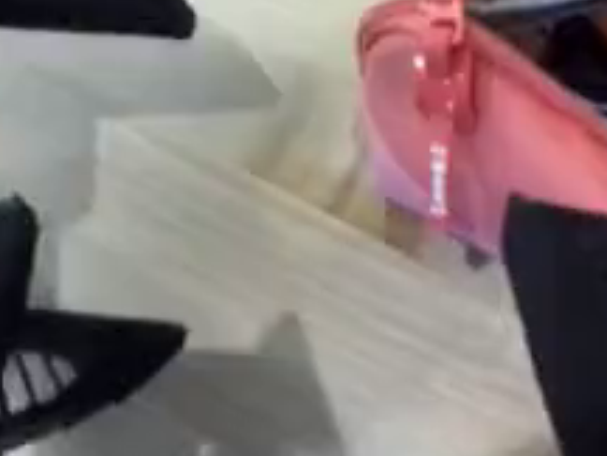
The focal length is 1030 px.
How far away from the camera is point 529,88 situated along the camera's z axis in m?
0.277

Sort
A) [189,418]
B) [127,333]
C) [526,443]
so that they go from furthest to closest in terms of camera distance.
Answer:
1. [189,418]
2. [526,443]
3. [127,333]

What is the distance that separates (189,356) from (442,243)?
0.333 ft

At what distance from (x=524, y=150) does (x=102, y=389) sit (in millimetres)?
130

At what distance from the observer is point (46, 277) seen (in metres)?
0.403

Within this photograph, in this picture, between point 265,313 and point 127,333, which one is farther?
point 265,313

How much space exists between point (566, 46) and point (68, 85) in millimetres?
201

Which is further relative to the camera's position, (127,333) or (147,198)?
(147,198)

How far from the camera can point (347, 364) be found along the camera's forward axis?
36.9 cm

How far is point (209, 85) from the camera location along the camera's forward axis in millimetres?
406

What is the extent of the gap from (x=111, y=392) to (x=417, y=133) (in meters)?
0.122

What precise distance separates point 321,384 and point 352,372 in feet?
0.038

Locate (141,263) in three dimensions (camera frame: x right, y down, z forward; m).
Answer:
(-0.062, 0.013, 0.395)

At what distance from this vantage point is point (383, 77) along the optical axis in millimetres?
323

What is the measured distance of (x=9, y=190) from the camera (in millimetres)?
416

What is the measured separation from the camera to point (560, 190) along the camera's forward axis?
0.281 metres

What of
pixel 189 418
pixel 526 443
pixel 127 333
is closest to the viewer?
pixel 127 333

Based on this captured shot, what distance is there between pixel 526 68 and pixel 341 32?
0.435 feet

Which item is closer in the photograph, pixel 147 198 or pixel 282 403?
pixel 282 403

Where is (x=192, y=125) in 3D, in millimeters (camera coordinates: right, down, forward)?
(-44, -41, 403)

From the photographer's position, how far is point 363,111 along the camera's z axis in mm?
352

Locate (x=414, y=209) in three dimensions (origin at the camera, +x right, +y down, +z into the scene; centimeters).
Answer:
(3.9, -0.7, 36.3)

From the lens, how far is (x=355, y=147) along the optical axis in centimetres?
38.6
